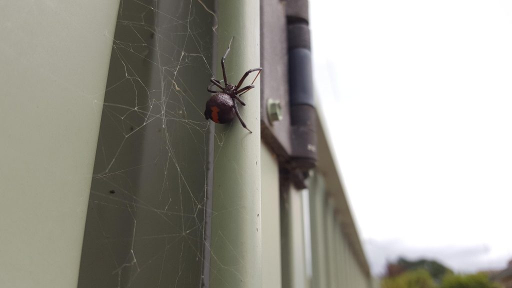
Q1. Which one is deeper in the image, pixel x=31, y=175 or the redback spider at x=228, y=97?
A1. The redback spider at x=228, y=97

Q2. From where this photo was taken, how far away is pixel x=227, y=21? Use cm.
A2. Roughly 16.9 cm

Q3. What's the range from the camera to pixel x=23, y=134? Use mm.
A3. Roughly 117 mm

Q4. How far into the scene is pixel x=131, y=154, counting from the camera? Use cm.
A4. Roughly 15.3 cm

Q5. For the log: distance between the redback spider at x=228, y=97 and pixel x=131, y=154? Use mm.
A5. Roughly 38 mm

